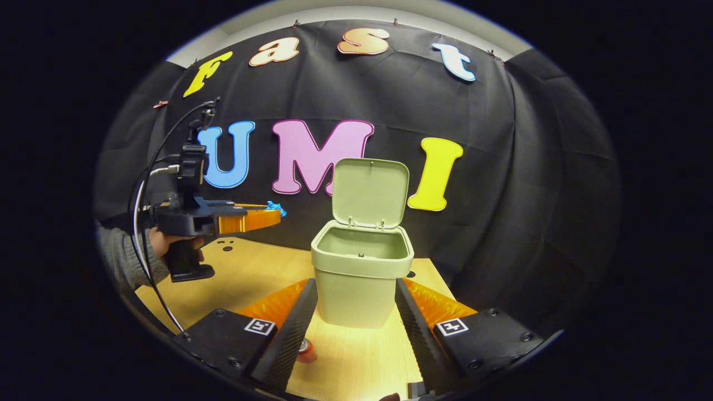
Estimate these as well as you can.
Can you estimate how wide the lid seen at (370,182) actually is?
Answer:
19.4 cm.
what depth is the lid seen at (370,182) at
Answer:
44.9 cm.
